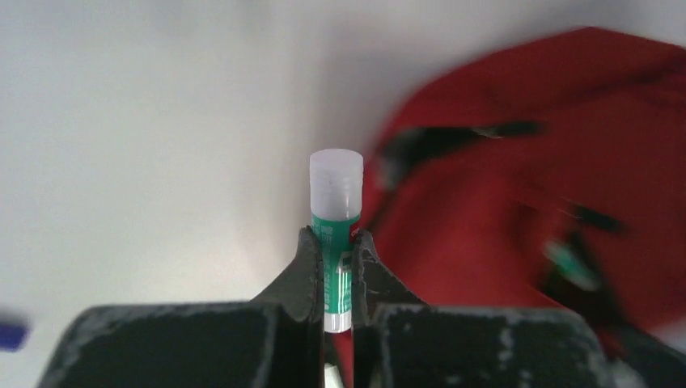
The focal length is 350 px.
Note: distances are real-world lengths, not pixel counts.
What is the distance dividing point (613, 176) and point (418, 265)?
0.586 feet

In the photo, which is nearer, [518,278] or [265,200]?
[265,200]

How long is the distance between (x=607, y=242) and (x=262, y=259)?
27.1 cm

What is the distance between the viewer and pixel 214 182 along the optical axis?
0.785 ft

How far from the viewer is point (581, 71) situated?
0.959 ft

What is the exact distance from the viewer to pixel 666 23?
1.183ft

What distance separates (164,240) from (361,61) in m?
0.187

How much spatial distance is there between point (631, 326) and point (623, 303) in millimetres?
18

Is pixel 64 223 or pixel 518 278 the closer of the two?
pixel 64 223

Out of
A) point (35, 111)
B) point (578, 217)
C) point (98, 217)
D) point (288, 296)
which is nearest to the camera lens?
point (288, 296)

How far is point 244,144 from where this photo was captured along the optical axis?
239 mm

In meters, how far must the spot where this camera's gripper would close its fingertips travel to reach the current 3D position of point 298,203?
0.125

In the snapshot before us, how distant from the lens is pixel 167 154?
8.75 inches

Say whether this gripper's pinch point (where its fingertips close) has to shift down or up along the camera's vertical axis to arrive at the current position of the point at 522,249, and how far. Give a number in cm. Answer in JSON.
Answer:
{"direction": "down", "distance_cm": 2.8}

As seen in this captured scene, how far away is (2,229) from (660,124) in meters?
0.488

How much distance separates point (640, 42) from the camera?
28.9 cm

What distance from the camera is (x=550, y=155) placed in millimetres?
265

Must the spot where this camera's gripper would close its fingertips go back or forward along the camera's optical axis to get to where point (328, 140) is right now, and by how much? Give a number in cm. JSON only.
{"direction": "forward", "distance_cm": 11.2}

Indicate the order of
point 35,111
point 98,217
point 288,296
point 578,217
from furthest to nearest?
point 578,217
point 98,217
point 35,111
point 288,296

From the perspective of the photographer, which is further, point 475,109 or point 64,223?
point 475,109

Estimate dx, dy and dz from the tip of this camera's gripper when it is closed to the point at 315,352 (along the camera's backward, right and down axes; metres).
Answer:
(0.097, -0.003, 0.006)

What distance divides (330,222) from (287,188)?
15.1 cm

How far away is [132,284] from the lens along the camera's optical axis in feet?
0.790

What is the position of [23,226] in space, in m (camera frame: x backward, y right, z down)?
(-0.205, -0.191, 0.019)

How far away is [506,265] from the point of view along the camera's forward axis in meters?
0.298

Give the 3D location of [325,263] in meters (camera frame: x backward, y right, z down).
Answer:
(-0.104, -0.006, 0.020)

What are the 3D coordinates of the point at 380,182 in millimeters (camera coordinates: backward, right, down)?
(-224, 23, -8)
